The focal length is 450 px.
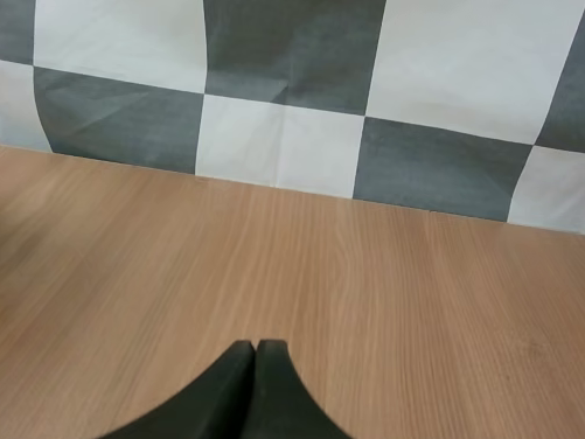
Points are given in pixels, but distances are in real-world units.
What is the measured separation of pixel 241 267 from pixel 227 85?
19.0cm

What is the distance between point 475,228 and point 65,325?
35.1 centimetres

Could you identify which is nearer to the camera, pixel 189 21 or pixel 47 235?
pixel 47 235

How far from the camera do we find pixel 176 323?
11.30 inches

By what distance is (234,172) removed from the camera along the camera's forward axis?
0.45 meters

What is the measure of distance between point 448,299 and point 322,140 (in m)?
0.19

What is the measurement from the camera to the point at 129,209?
38.9cm

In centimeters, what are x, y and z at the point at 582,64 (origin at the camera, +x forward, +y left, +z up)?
(36.8, -24.0, 12.9)

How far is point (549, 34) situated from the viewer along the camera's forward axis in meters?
0.36

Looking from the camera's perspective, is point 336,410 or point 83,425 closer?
point 83,425

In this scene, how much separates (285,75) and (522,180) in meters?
0.25

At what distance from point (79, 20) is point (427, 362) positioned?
41.3 centimetres

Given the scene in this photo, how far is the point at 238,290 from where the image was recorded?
32.0cm

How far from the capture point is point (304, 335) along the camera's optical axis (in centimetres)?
29.0

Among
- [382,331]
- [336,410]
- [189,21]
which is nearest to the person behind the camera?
[336,410]

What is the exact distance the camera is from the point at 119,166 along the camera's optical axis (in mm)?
448

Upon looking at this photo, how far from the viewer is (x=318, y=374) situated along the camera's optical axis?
265 mm

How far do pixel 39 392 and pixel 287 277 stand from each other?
0.559ft

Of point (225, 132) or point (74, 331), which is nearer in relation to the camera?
point (74, 331)

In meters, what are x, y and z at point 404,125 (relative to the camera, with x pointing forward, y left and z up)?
(0.426, -0.106, 0.089)

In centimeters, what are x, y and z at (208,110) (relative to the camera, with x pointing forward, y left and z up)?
(44.1, 8.0, 10.5)

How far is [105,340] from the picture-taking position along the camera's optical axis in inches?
10.66

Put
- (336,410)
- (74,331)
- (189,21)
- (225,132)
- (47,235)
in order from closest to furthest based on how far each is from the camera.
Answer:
(336,410) → (74,331) → (47,235) → (189,21) → (225,132)
